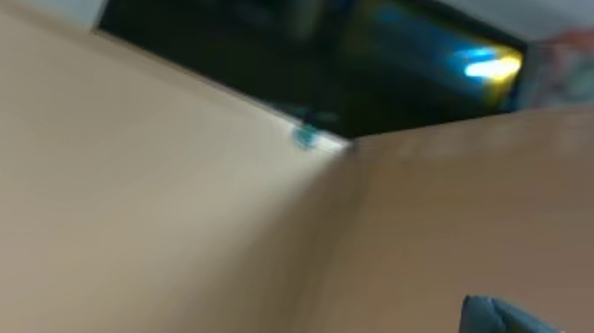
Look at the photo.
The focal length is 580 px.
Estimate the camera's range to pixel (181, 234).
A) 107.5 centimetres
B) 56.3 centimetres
A)

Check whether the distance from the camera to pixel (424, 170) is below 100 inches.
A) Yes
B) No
A)

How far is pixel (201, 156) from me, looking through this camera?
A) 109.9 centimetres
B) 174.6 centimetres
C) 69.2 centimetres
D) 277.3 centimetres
A)

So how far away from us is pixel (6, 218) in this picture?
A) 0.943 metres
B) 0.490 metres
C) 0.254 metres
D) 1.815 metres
A)

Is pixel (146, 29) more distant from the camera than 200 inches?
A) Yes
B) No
B)

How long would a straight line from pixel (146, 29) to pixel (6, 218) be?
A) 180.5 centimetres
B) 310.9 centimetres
A)

